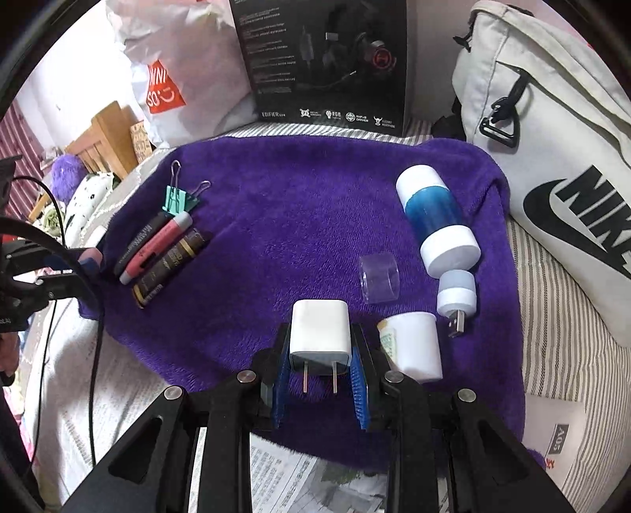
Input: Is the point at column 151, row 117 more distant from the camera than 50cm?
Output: No.
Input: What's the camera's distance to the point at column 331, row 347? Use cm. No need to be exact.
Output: 10
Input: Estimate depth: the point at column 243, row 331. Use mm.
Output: 136
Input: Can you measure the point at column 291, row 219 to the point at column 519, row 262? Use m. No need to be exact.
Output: 0.19
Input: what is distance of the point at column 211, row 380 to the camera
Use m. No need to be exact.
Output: 0.10
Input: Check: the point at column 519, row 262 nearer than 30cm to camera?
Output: Yes.
